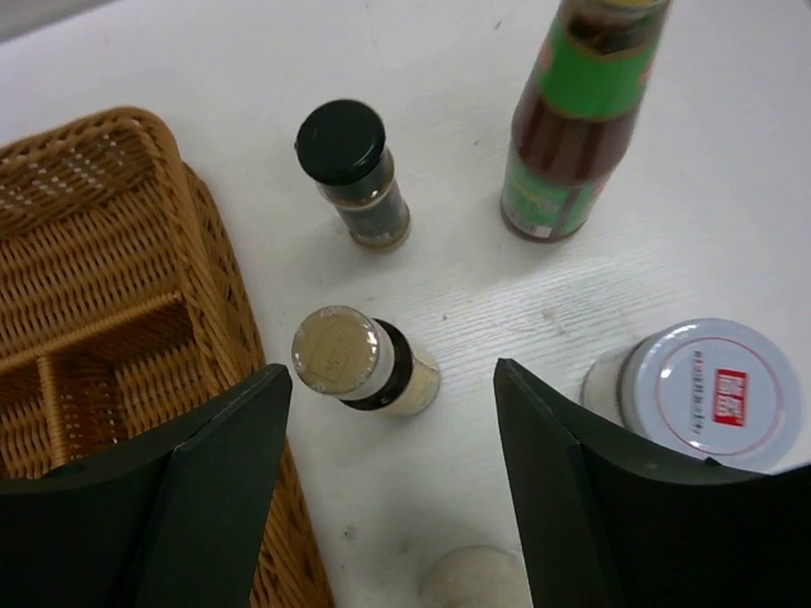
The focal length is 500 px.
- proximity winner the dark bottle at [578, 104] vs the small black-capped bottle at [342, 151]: The dark bottle.
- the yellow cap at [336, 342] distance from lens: 15.3 centimeters.
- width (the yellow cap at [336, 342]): 2.7 centimeters.
